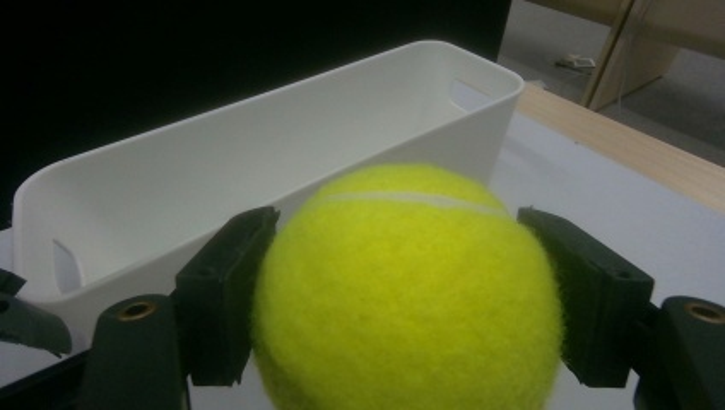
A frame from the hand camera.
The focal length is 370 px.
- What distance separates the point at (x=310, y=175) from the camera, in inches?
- Looks like 11.3in.
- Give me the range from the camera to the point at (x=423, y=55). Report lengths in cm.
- The depth is 28.6cm.
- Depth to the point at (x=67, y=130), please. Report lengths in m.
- Around 0.994m.
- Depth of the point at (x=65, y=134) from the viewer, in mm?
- Maybe 998mm.
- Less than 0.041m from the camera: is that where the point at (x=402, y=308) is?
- No.
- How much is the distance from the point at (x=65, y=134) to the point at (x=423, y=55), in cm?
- Just about 111.1cm.
